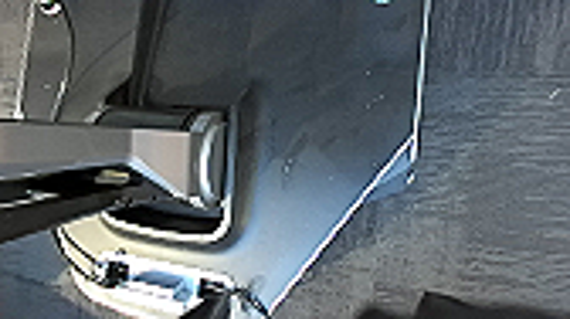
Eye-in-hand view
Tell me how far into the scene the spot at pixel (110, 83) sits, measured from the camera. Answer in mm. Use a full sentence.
The camera sees the spot at pixel (110, 83) at a depth of 467 millimetres.
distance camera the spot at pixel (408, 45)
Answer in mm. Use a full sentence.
From the lens, the spot at pixel (408, 45) is about 365 millimetres away.
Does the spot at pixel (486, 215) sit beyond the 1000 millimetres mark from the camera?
No
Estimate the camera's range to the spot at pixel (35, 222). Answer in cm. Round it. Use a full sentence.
Seen from the camera, the spot at pixel (35, 222) lies at a depth of 20 centimetres.
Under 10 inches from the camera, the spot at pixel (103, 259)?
No
